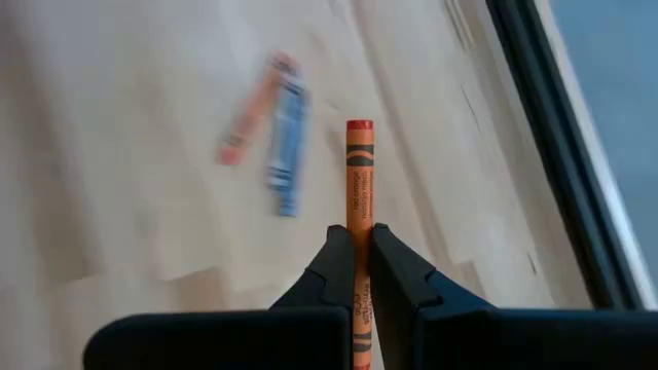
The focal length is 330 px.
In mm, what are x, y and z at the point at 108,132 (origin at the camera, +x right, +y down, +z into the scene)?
(-158, -37, 229)

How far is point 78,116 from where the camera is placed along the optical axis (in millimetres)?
230

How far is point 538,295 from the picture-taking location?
0.744ft

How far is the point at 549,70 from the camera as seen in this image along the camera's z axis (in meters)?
0.220

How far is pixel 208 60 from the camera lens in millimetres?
233

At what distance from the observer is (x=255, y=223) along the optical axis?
227mm

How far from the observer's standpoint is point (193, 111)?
0.231 metres

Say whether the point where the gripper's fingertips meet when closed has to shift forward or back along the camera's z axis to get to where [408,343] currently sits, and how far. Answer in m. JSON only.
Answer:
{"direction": "back", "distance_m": 0.045}

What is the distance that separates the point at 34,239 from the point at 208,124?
142 mm

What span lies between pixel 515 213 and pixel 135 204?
26.2 centimetres

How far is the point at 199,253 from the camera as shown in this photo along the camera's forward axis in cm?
22.6

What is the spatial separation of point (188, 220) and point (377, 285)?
180 mm

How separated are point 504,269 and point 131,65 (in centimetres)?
29.6

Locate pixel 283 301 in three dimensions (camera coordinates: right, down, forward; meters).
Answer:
(-0.009, 0.021, 0.060)

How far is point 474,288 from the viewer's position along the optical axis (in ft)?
0.744

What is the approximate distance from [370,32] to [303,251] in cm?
16.0

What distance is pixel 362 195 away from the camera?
101mm

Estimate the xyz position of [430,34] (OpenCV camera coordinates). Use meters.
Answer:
(0.067, -0.107, 0.236)

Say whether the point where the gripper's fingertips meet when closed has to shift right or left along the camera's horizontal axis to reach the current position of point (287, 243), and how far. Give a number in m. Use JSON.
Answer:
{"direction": "left", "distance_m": 0.043}

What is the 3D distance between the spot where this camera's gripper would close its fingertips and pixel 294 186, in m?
0.124

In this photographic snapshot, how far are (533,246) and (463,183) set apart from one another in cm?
6.5

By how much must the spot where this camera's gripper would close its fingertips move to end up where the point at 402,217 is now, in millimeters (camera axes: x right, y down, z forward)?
(35, 4, 119)
